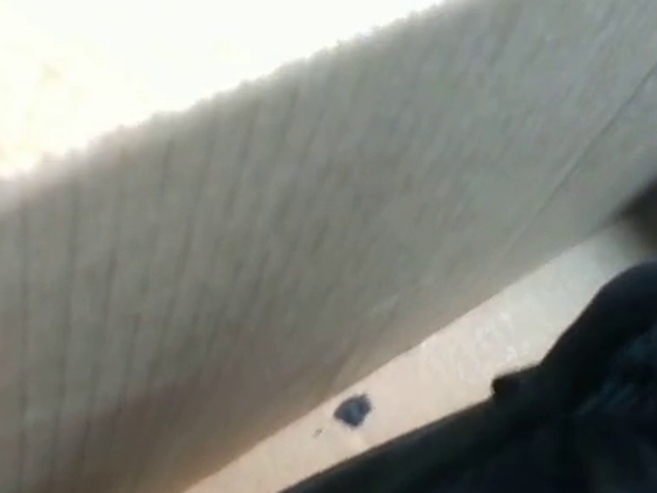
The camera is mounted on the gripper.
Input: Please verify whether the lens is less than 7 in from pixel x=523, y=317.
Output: no
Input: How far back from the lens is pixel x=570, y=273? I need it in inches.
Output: 9.7 in
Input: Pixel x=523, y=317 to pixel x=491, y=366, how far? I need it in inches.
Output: 0.6 in
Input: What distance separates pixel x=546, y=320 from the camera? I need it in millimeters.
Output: 239 mm
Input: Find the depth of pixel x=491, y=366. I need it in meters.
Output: 0.229 m
